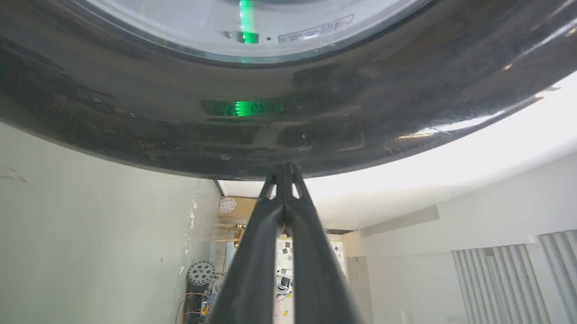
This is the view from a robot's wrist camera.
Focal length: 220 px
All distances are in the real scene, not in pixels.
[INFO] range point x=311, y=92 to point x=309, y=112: 1.4 cm
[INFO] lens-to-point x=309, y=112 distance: 15.8 cm
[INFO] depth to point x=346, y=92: 15.5 cm
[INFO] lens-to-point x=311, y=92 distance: 15.5 cm
